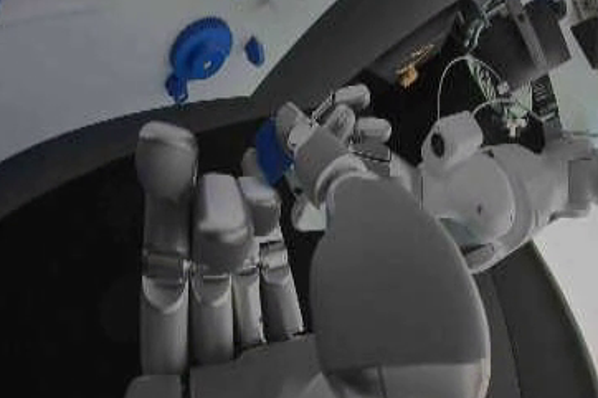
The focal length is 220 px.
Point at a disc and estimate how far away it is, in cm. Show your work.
Position in the image: (202, 47)
Edge pixels: (201, 20), (201, 78)
Span in pixels = 78 - 20 = 58 px
Real span ≈ 4.3 cm
Depth = focal length · real span / span in pixels = 220 · 4.3 / 58 = 16.3 cm
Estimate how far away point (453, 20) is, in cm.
103.5
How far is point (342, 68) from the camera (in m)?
0.506
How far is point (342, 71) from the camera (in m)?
0.533
